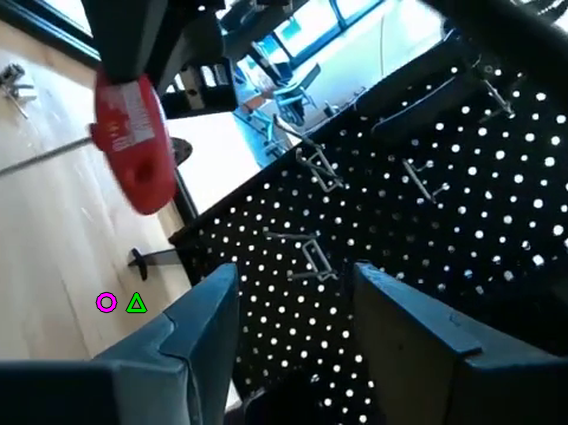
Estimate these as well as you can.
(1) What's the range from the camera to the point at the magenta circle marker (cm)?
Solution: The point at the magenta circle marker sits about 35.6 cm away.
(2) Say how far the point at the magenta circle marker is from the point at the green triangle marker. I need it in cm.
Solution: Around 3.8 cm.
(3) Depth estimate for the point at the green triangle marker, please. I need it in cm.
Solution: That's 39.0 cm.
